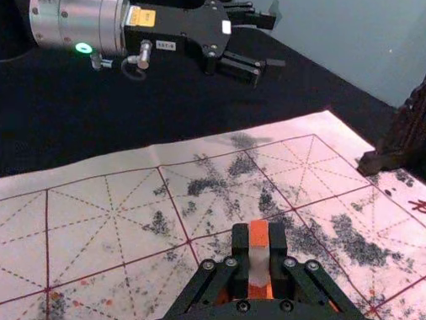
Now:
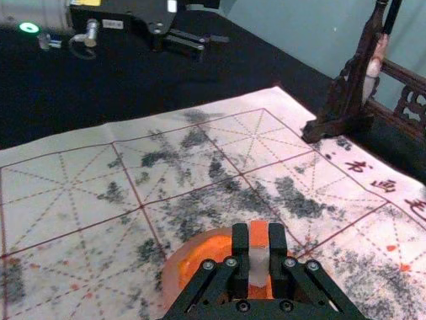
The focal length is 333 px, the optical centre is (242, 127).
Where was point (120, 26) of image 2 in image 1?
[173, 47]
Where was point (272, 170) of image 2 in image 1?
[327, 206]
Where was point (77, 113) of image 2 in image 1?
[124, 133]
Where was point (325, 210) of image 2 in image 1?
[389, 258]
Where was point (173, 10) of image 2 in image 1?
[228, 32]
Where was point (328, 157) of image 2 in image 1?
[388, 193]
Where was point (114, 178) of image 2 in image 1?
[160, 207]
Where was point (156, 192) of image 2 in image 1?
[203, 225]
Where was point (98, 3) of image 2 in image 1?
[152, 24]
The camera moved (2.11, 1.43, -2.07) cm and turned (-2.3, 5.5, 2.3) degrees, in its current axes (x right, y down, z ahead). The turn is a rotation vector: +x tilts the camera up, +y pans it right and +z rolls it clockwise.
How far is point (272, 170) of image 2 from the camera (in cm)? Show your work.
Same point in image 1: (327, 206)
Lens distortion: small
Corrected for the turn = (327, 206) rotated by (2.3, -5.5, -2.3) degrees = (296, 188)
Shift in x = 296 - 272 = 24 px
Pixels from centre = 296 - 242 = 54 px
Depth = (focal length * move right - pixels from centre * move ahead) / shift = (333 * 2.11 - 54 * (-2.07)) / 24 = (702.63 - (-111.78)) / 24 = 814.41 / 24 = 33.9 cm
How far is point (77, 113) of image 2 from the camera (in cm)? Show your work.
Same point in image 1: (124, 133)
Lens distortion: small
Corrected for the turn = (124, 133) rotated by (2.3, -5.5, -2.3) degrees = (87, 125)
Shift in y = 125 - 113 = 12 px
Pixels from centre = 125 - 127 = -2 px
Depth = (focal length * move down - pixels from centre * move ahead) / shift = (333 * 1.43 - (-2) * (-2.07)) / 12 = (476.19 - 4.14) / 12 = 472.05 / 12 = 39.3 cm
